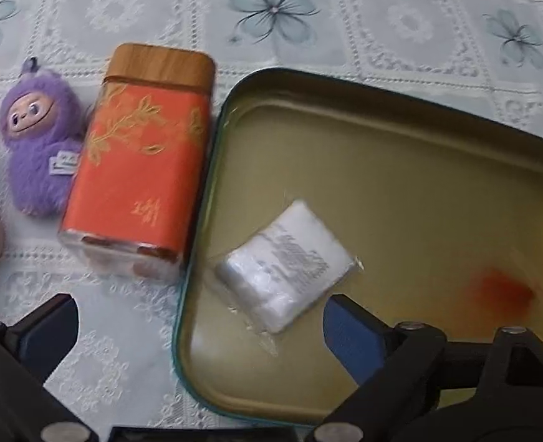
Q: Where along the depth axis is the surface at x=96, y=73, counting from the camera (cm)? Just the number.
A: 30.3
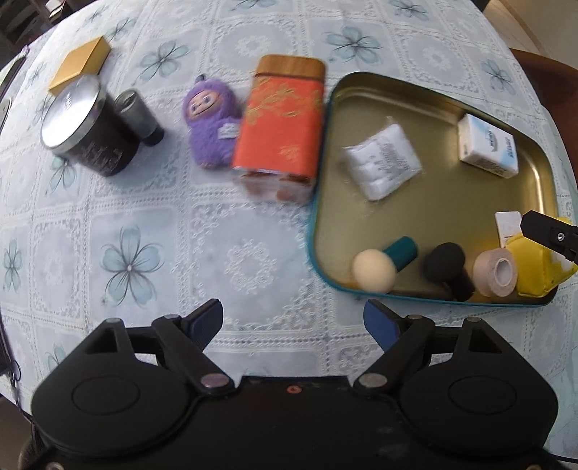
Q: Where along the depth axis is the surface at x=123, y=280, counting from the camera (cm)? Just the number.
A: 22.9
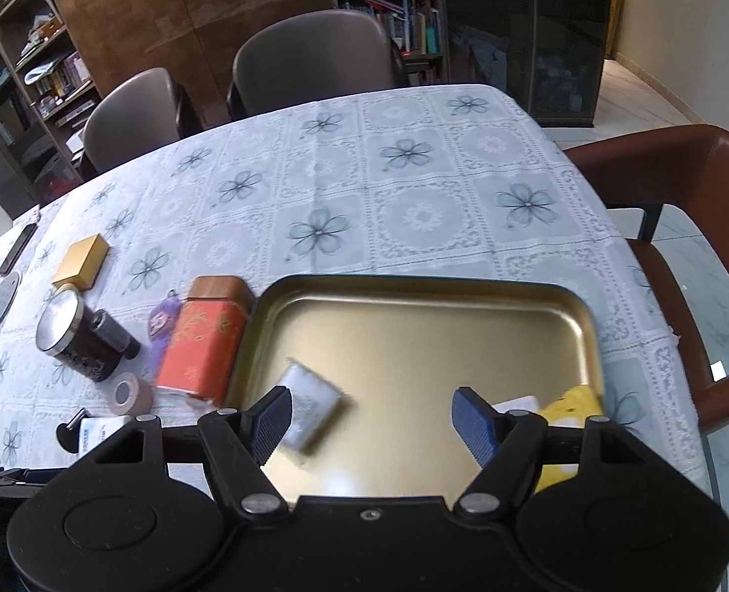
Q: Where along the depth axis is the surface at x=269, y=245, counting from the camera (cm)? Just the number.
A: 43.4
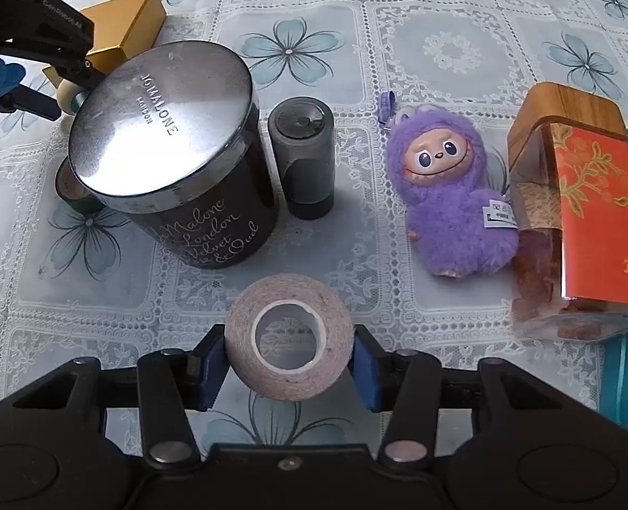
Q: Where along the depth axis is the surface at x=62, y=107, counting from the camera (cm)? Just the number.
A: 24.3
